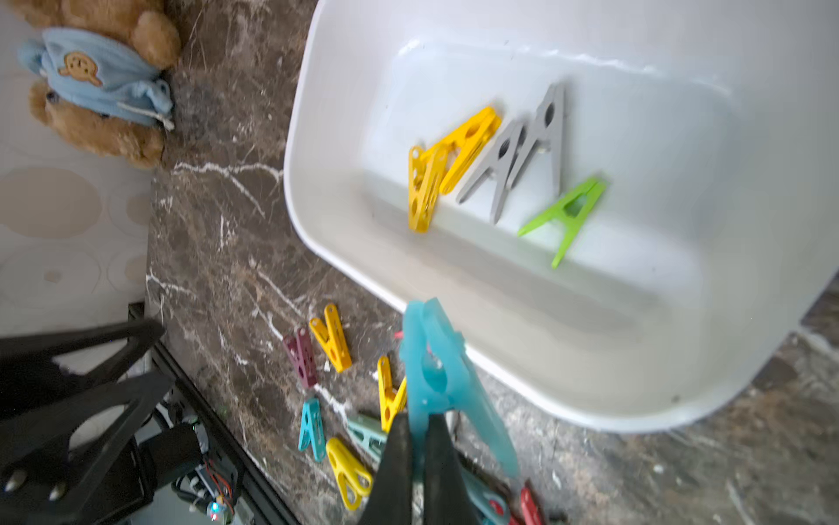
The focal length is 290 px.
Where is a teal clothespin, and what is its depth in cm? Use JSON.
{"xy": [368, 434], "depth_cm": 24.9}
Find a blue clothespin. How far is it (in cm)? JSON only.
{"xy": [313, 436], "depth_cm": 29.0}
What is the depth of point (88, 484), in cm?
16.2
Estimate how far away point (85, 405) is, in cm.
15.1
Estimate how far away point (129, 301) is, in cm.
55.9
